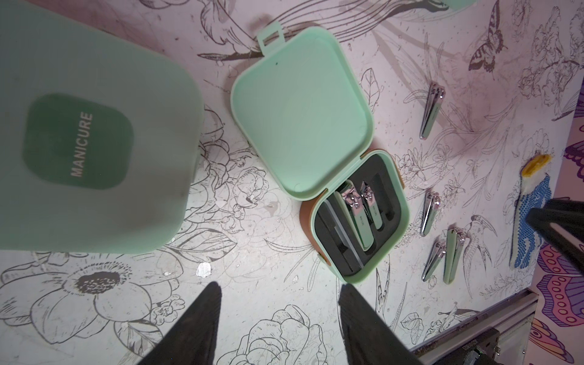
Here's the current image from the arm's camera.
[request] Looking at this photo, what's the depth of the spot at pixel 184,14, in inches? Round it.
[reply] 5 inches from the camera.
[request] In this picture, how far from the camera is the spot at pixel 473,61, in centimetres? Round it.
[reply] 26 centimetres or so.
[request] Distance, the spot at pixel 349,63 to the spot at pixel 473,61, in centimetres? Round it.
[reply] Looks like 20 centimetres.
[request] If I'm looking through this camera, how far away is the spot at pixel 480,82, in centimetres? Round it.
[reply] Close to 27 centimetres.
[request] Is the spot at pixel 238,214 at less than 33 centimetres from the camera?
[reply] yes
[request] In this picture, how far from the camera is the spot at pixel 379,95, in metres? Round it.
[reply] Roughly 0.21 metres from the viewpoint.
